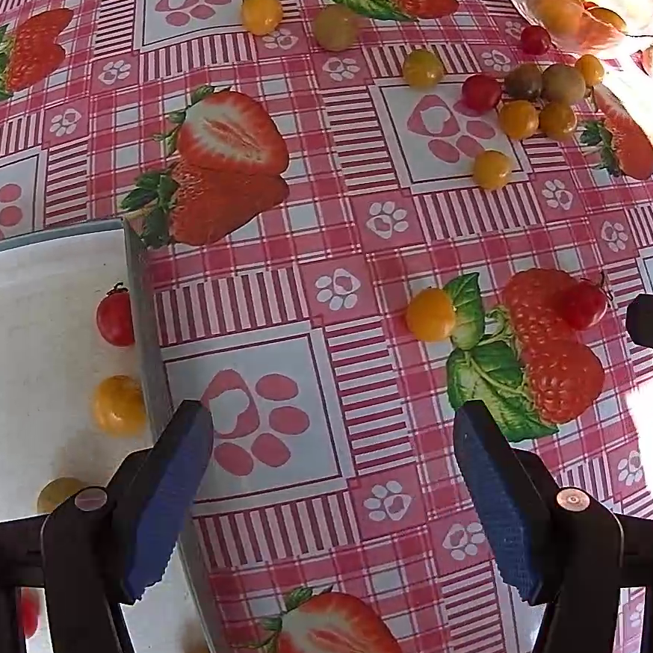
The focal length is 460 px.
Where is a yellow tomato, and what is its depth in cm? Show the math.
Position in the image: (429, 315)
Opposite edges: (429, 288), (429, 341)
Size in pixels = 341 − 288 = 53 px
Physical size ≈ 2.1 cm
Depth = focal length × physical size / size in pixels = 460 × 2.1 / 53 = 18.2 cm
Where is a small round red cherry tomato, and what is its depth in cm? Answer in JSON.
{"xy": [483, 90], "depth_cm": 21.6}
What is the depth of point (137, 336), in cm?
15.1
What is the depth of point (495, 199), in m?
0.215
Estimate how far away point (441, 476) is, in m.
0.180
